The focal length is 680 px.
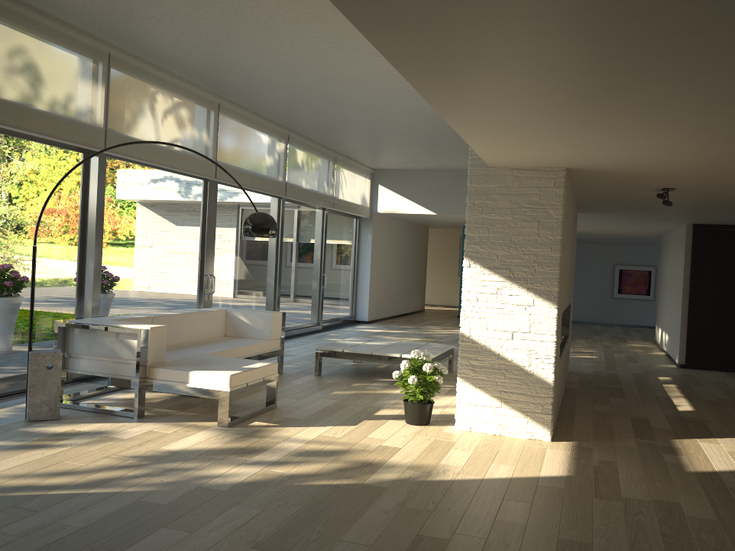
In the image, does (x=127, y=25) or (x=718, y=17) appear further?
(x=127, y=25)

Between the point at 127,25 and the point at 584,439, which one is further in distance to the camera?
the point at 127,25

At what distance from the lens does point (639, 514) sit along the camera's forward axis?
11.3 feet

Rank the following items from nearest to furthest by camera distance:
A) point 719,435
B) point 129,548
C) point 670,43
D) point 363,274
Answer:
point 670,43 → point 129,548 → point 719,435 → point 363,274

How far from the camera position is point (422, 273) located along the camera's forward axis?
57.3ft

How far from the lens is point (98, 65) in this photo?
19.7 ft

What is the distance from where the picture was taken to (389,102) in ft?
25.4

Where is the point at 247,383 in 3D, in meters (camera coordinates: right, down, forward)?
(-0.89, 0.79, 5.01)

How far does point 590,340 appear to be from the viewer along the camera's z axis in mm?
12317

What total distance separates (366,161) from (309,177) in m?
2.15

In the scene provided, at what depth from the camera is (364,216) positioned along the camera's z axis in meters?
13.0

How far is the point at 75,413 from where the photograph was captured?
4966 millimetres

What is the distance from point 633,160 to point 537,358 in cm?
151

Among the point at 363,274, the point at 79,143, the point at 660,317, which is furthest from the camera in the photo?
the point at 363,274

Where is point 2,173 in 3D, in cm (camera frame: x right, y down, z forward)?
(-283, -80, 529)

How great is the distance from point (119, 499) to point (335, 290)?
30.3 feet

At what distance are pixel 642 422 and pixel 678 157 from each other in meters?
2.46

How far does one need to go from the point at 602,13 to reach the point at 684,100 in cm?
111

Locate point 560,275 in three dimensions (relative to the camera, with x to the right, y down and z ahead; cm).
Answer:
(138, 0, 482)

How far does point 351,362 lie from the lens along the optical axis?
26.7 ft

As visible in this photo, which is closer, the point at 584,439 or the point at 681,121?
the point at 681,121

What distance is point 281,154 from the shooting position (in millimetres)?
9503

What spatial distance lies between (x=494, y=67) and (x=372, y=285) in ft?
36.4
